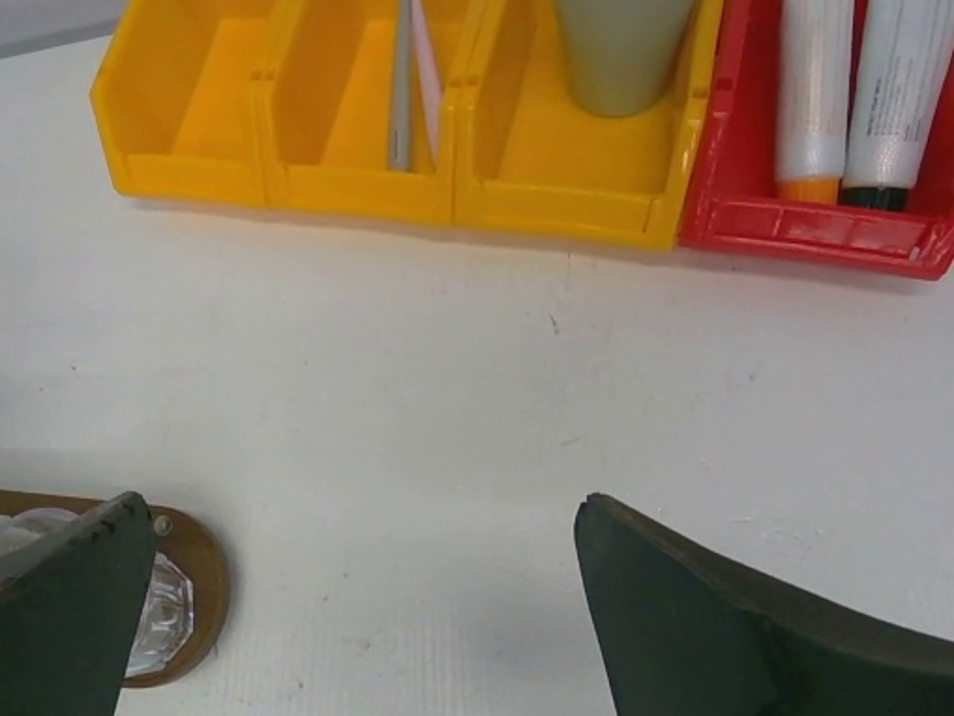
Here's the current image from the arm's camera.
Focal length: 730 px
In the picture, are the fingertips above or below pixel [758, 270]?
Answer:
below
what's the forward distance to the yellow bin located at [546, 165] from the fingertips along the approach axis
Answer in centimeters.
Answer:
32.0 centimeters
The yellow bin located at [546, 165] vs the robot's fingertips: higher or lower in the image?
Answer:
higher
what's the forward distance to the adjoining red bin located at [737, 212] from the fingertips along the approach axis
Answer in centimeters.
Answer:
22.7 centimeters
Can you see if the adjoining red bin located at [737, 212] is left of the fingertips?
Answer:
no
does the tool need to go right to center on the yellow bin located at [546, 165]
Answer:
yes
